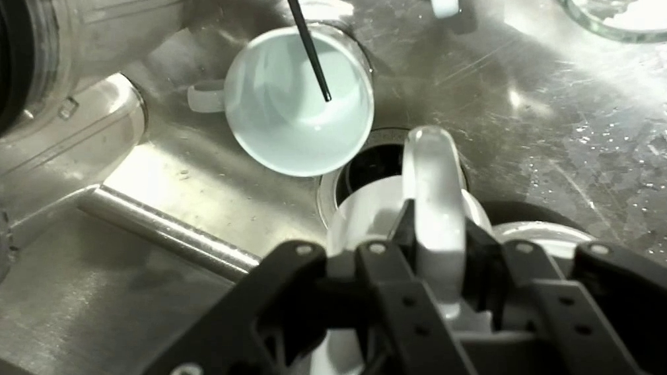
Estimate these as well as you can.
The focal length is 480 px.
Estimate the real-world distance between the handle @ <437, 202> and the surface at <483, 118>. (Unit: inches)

8.3

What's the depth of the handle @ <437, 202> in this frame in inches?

5.7

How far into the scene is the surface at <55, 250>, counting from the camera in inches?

14.1

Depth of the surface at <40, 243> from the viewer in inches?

14.0

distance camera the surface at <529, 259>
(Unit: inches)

4.7

